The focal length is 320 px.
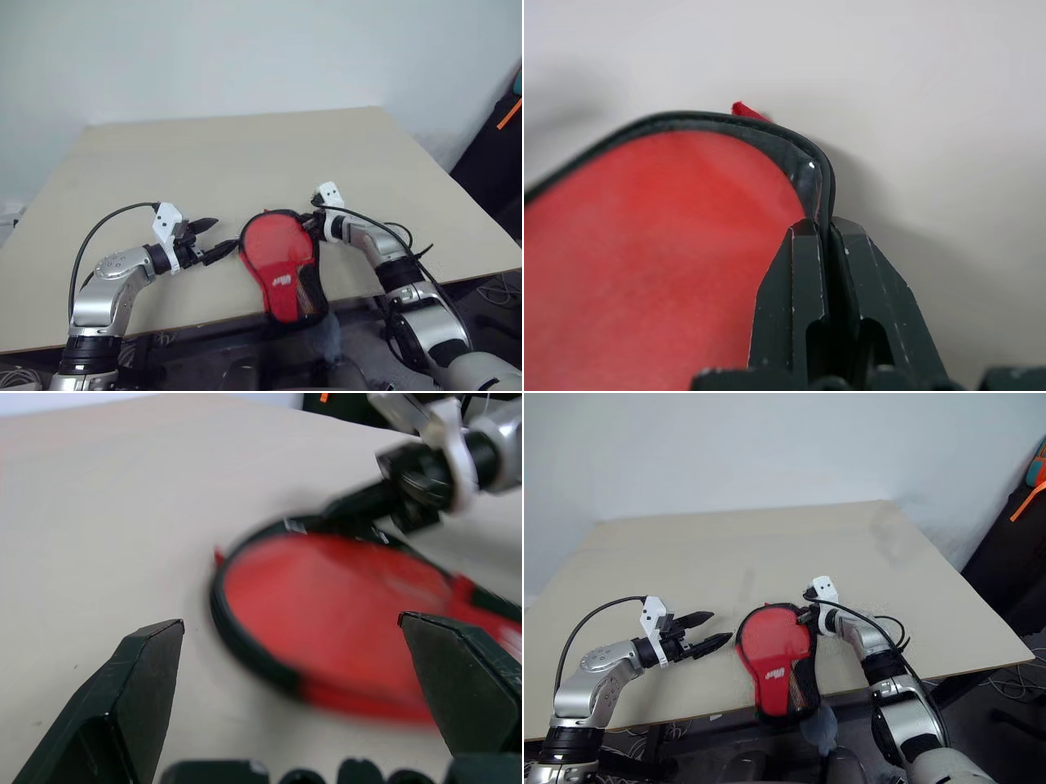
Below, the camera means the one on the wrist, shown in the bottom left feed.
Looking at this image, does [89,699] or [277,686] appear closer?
[89,699]

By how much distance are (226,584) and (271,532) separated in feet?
0.240

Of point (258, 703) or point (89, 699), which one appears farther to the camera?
point (258, 703)

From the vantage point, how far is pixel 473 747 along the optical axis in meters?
0.069

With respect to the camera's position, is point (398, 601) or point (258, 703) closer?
point (258, 703)

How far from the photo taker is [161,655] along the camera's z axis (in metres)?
0.084

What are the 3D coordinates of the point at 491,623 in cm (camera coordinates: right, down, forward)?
(13.2, 1.9, 17.9)

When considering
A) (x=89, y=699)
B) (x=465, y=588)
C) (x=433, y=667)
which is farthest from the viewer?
(x=465, y=588)

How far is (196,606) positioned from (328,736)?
113 mm

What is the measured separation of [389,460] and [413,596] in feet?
0.331

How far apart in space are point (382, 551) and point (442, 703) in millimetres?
185

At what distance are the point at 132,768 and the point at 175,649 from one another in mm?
38

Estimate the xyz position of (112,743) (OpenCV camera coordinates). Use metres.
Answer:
(-0.028, 0.029, 0.060)

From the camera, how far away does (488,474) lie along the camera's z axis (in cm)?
22.3

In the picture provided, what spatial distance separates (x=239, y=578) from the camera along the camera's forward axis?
0.685 feet

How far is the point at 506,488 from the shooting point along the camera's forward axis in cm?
23.2

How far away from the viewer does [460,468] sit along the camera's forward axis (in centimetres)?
21.8

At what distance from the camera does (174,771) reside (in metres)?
0.050

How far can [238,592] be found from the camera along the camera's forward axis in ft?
0.647

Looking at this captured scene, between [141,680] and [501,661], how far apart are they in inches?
3.05

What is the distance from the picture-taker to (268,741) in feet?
0.477

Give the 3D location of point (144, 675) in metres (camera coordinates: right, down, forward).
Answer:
(-0.026, 0.019, 0.072)

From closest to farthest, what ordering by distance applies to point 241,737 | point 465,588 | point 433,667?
point 433,667 → point 241,737 → point 465,588
